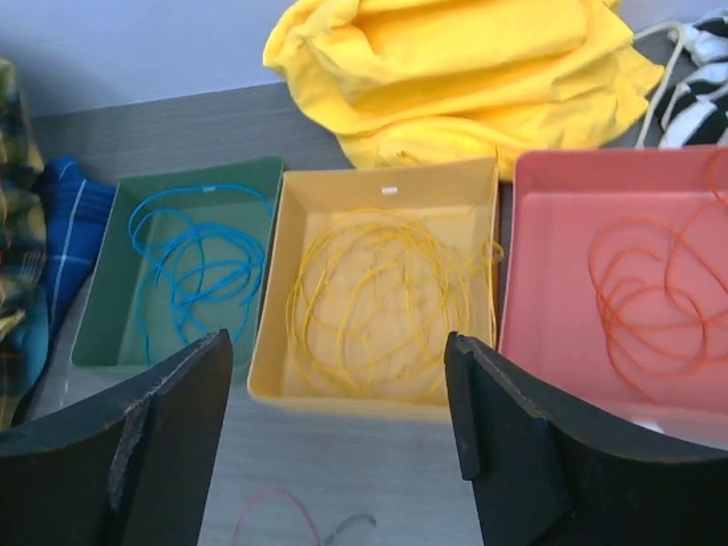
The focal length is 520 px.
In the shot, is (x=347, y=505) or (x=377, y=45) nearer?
(x=347, y=505)

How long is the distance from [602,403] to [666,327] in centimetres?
8.1

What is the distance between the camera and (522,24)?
0.396 meters

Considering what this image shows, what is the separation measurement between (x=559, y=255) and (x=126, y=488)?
1.311ft

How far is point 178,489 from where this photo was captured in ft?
0.339

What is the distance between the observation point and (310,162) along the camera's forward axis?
0.542 m

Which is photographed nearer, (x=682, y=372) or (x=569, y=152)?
(x=682, y=372)

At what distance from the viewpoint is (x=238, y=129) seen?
591 mm

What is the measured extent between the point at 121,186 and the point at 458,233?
337 millimetres

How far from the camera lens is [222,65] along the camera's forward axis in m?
0.591

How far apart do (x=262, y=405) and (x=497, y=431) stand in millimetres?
363

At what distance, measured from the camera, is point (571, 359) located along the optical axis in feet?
1.278

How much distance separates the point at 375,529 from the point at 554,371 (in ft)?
0.581

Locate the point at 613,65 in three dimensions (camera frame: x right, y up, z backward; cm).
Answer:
(20.1, 16.7, -42.8)

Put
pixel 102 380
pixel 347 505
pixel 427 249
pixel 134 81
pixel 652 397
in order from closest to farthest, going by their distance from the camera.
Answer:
pixel 652 397 → pixel 347 505 → pixel 427 249 → pixel 102 380 → pixel 134 81

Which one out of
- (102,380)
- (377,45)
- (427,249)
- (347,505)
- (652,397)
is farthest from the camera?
(102,380)

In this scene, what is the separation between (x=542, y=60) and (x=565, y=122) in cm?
5.4

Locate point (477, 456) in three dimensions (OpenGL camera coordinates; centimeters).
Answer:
(2.7, -4.4, -12.4)

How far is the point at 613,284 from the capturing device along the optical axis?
40.4 cm

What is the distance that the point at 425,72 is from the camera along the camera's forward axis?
1.327 feet

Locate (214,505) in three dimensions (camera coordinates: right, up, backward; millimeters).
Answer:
(-123, -191, -416)

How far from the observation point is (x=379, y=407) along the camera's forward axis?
0.364 metres
